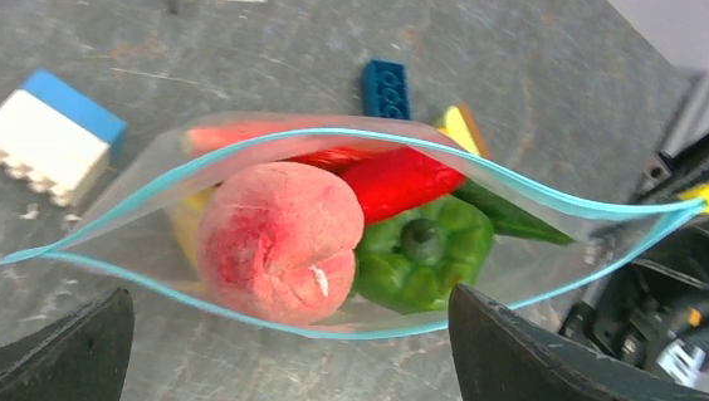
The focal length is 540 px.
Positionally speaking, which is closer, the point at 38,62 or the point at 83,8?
the point at 38,62

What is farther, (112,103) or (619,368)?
(112,103)

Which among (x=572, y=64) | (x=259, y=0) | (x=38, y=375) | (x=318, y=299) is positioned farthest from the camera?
(x=572, y=64)

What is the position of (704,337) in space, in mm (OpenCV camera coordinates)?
(323, 128, 532)

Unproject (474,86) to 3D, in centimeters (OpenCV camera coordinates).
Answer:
(10.9, -10.5, 52.6)

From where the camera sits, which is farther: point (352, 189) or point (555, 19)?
point (555, 19)

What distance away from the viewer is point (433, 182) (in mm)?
248

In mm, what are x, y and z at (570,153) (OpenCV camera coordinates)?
(205, -44, 548)

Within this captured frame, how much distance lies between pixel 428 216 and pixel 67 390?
0.187 meters

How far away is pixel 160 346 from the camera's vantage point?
0.331 m

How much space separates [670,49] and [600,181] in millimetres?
250

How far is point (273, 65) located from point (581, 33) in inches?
14.29

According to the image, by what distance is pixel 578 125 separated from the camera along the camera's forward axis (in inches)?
22.33

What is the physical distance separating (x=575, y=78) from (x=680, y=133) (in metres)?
0.144

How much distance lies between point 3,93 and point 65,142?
7.1cm

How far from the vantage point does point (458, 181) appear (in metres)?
0.253

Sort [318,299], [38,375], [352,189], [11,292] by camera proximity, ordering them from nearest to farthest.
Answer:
[38,375]
[318,299]
[352,189]
[11,292]

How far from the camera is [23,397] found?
0.081 metres

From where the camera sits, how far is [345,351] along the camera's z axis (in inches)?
15.08

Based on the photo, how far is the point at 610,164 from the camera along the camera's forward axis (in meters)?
0.568

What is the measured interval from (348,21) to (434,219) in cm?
28.6

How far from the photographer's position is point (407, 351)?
1.327 feet

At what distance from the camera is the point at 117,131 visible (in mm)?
335
